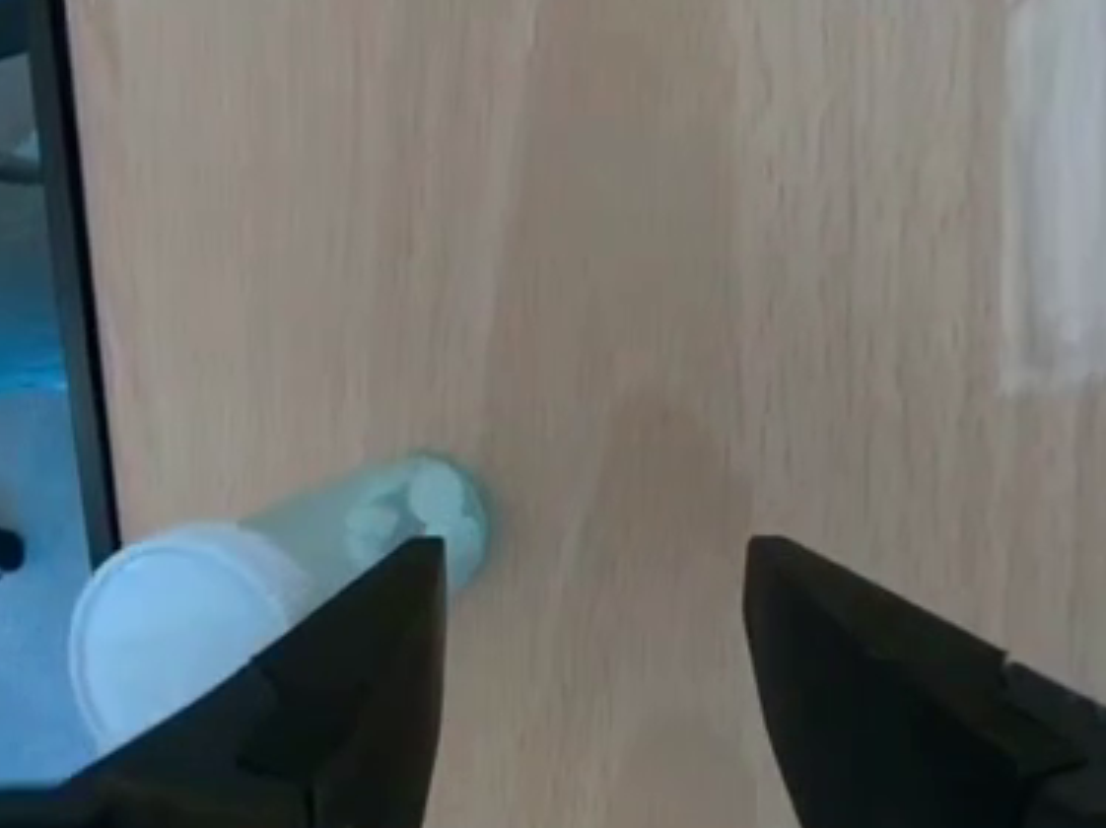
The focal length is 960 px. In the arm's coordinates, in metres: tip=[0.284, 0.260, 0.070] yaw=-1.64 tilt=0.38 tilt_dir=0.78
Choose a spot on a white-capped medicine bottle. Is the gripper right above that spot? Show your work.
White-capped medicine bottle: at (270, 598)
Spot straight below the gripper: (647, 512)
Gap right in the image ≈ -0.025 m
Gap up in the image ≈ 0.003 m
Image right, in the arm's axes = (cos(yaw), sin(yaw)) = (cos(-1.64), sin(-1.64)) = (-0.069, -0.998)
Image up, in the arm's axes = (-sin(yaw), cos(yaw)) = (0.998, -0.069)
Move = gap right × image right + gap up × image up = -0.025 × (-0.069, -0.998) + 0.003 × (0.998, -0.069) = (0.005, 0.025) m
Target = tip + move = (0.284, 0.260) + (0.005, 0.025) = (0.289, 0.285) m
Distance to move = √(0.005² + 0.025²) = 0.025 m
Lined up (within 0.02 m)? 0.025 ≥ 0.02, so no
